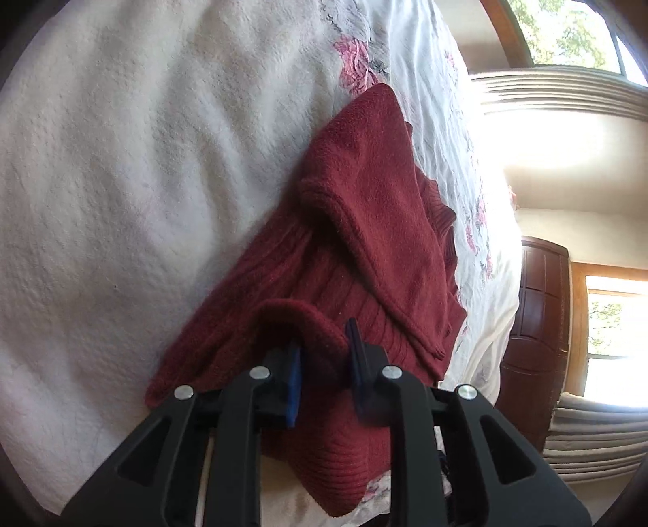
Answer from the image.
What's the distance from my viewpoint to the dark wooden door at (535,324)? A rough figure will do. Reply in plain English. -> The dark wooden door at (535,324) appears at a camera distance of 108 centimetres.
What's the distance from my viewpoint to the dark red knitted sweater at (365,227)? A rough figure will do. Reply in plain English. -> The dark red knitted sweater at (365,227) appears at a camera distance of 19 centimetres.
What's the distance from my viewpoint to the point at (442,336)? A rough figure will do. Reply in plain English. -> The point at (442,336) appears at a camera distance of 40 centimetres.
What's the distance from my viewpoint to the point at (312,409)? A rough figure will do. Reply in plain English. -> The point at (312,409) appears at a camera distance of 11 centimetres.
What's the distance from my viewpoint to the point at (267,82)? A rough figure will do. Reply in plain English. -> The point at (267,82) appears at a camera distance of 14 centimetres.
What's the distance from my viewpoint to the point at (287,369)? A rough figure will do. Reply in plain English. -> The point at (287,369) appears at a camera distance of 8 centimetres.
